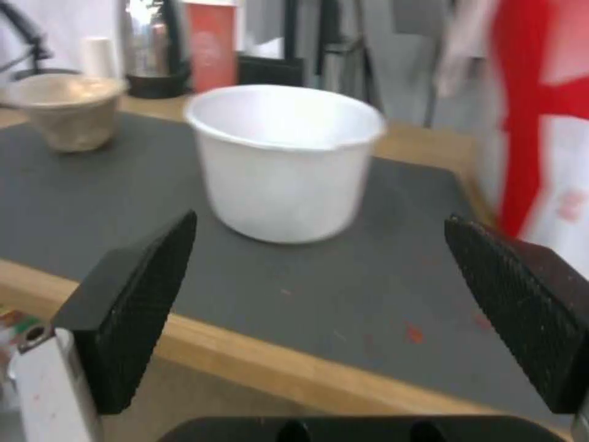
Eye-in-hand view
Which lies at a shorter distance from the camera: the spot at pixel [308, 325] or the spot at pixel [331, 376]? Use a full sentence.
Answer: Looking at the spot at pixel [308, 325] and the spot at pixel [331, 376], what sits nearer the lens is the spot at pixel [331, 376].
Which would the camera see as farther away: the spot at pixel [298, 27] or the white bowl at [285, 165]? Use a full sentence.
Answer: Ranking the spot at pixel [298, 27] and the white bowl at [285, 165] by depth, the farther comes out as the spot at pixel [298, 27].
Which lies at the greater depth: the spot at pixel [556, 323] or the spot at pixel [317, 331]? Use a full sentence.
Answer: Given the spot at pixel [556, 323] and the spot at pixel [317, 331], the farther one from the lens is the spot at pixel [317, 331].
